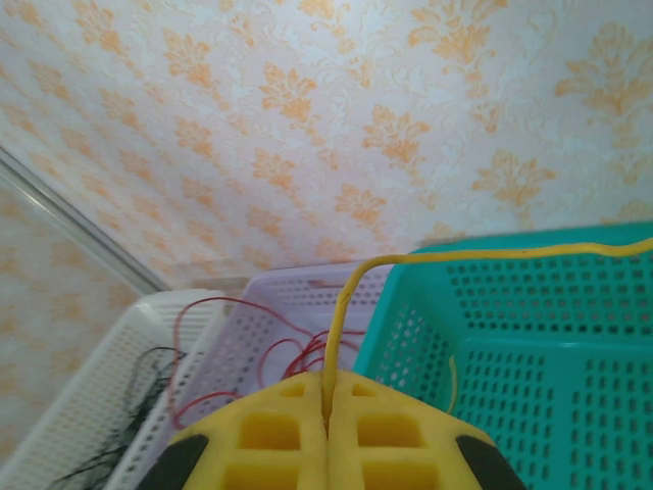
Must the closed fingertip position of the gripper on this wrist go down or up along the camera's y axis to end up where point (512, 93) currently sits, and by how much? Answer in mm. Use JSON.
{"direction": "up", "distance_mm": 129}

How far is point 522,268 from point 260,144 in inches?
10.22

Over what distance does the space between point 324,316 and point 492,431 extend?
0.841ft

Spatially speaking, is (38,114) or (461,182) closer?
(461,182)

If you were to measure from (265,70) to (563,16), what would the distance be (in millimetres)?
205

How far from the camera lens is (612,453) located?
0.915ft

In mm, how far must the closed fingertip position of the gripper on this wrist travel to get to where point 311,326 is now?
453

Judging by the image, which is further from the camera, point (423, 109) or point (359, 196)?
point (359, 196)

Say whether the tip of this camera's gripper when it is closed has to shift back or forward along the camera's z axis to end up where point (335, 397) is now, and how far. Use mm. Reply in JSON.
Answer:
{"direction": "back", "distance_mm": 17}

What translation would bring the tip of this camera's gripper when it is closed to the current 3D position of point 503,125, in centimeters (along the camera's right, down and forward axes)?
(11.6, -11.4, 17.5)

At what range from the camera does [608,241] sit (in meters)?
0.281

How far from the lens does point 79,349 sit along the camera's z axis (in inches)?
28.00

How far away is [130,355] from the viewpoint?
64.2cm

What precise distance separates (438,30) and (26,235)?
0.727m

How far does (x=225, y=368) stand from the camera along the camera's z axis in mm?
500

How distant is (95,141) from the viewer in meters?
0.505

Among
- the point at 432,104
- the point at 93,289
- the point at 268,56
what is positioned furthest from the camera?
the point at 93,289

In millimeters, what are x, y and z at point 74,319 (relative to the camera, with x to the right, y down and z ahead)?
(-460, 139, 711)

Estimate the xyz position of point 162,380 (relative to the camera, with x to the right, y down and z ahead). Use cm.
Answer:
(-27.0, 22.3, 63.8)

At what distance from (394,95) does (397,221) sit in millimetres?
132

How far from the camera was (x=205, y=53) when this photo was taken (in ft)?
1.071

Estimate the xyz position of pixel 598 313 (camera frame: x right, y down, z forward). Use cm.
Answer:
(21.5, 5.8, 31.7)

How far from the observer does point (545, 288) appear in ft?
1.083

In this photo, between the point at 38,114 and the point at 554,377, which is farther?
the point at 38,114

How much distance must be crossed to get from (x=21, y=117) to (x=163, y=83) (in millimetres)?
306

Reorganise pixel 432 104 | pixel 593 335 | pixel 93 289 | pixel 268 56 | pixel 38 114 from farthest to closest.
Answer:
1. pixel 93 289
2. pixel 38 114
3. pixel 593 335
4. pixel 268 56
5. pixel 432 104

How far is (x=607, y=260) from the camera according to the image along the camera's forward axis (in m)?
0.289
